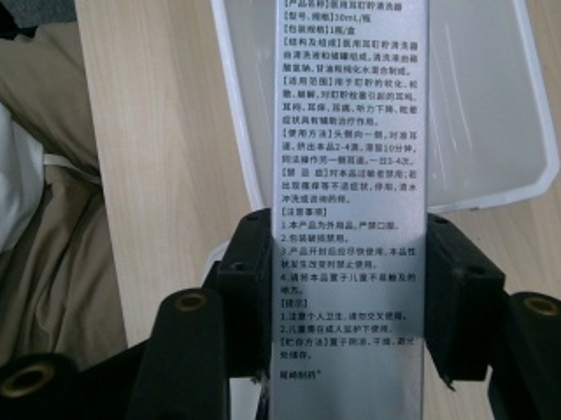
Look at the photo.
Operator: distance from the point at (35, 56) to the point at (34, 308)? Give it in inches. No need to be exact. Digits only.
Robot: 11
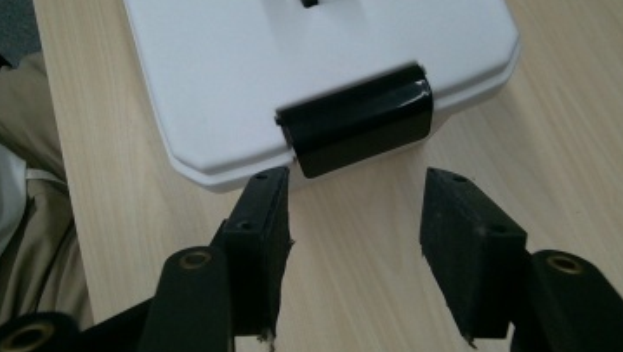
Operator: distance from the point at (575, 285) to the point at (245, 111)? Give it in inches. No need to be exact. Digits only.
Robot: 6
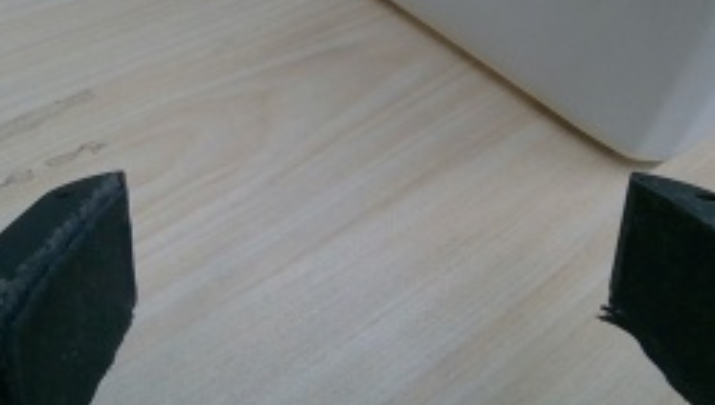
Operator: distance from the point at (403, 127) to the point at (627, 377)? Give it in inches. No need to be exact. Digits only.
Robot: 4
